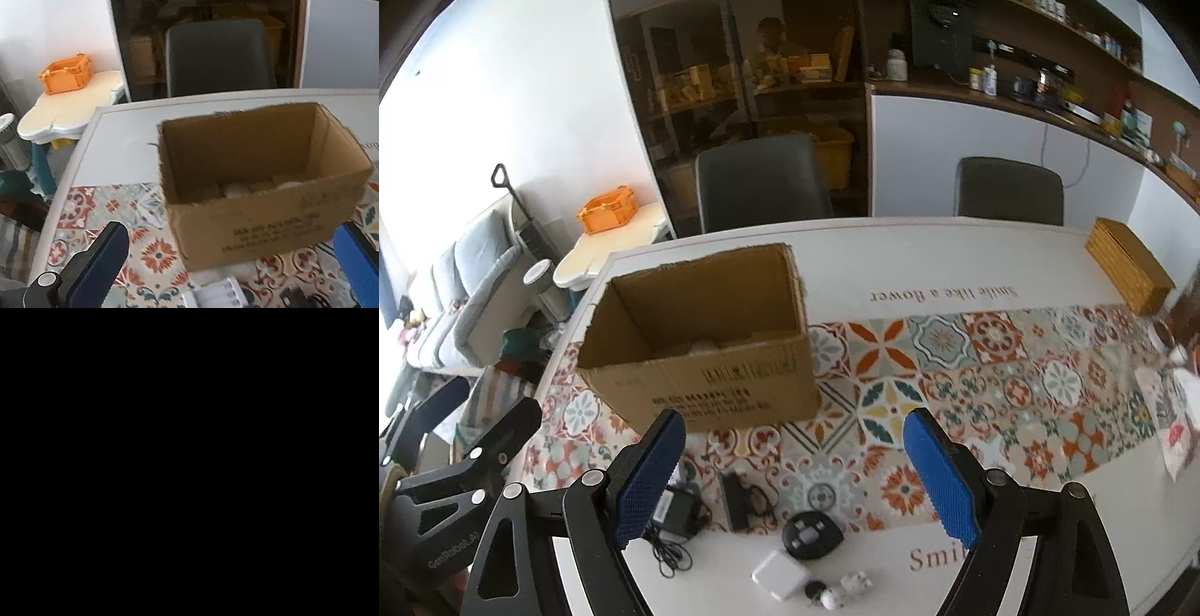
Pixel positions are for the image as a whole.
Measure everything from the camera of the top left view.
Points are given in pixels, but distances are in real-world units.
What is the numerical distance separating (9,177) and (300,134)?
54.8 cm

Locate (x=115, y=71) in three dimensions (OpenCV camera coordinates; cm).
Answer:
(-46.4, -49.5, 154.4)

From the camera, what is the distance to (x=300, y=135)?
38.9 cm

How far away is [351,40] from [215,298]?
1.160m

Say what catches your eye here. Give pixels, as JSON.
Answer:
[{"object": "open brown cardboard box", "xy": [260, 185]}]

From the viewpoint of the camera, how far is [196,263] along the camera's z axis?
0.324 meters

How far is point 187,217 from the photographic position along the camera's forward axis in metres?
0.254

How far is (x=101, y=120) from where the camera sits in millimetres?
675

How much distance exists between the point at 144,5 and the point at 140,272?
114.4cm

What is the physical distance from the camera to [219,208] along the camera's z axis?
251 mm

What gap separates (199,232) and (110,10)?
1.108 m

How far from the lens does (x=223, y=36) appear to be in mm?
898

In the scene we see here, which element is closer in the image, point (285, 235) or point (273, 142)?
point (285, 235)

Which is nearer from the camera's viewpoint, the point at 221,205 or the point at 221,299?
the point at 221,205

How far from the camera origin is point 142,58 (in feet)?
4.217

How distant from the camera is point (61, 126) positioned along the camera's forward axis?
1166 millimetres

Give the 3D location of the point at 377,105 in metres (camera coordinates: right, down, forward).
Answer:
(0.504, -0.133, 0.585)

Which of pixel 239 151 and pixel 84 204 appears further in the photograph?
pixel 84 204
